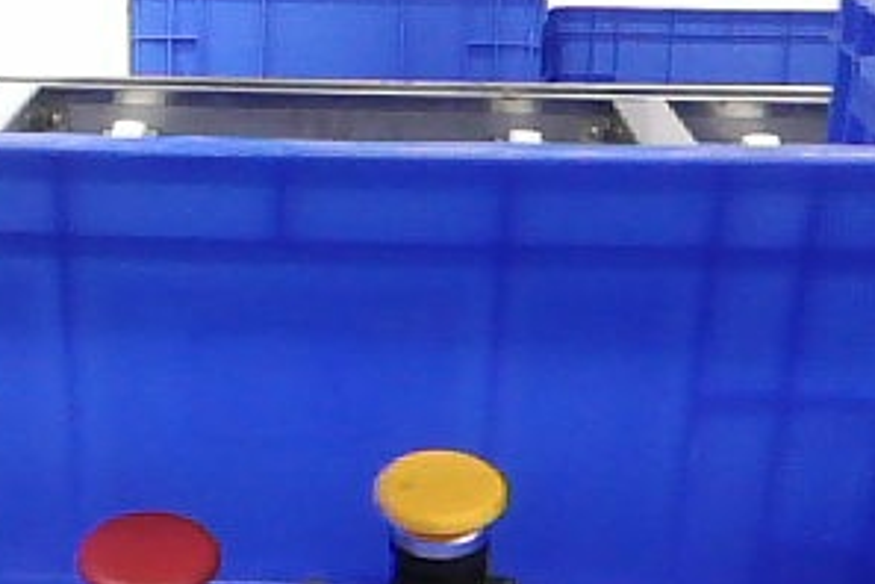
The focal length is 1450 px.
### the orange-yellow domed button near column 440, row 496, width
Measure in millimetres. No need to be exact.
Around 38 mm.

### Find the distance between the red domed button near column 145, row 558 and the camera. Measure in millimetres. No need to be exact.
Around 394 mm.

